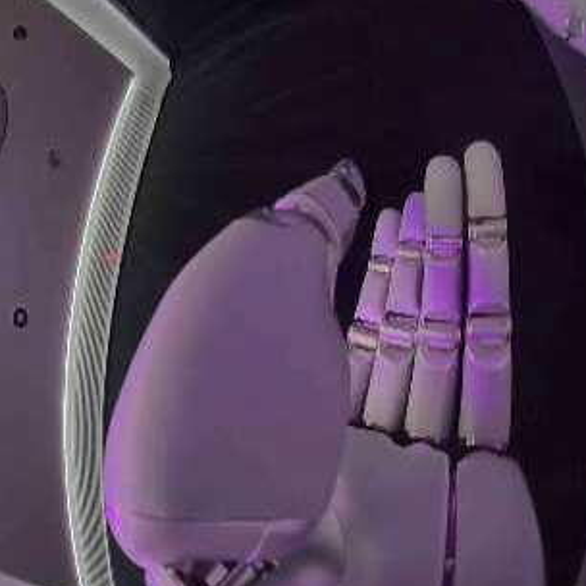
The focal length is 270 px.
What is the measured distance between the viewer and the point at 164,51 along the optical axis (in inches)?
53.85

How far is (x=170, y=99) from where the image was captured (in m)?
1.310

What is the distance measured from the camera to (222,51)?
1.132 m

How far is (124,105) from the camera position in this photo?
1.178m

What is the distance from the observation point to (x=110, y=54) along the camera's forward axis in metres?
1.067

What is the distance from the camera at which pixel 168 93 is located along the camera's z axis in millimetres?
1360

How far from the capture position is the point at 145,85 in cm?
126.3

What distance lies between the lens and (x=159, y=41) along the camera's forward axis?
1.308 meters

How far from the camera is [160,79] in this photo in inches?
52.85
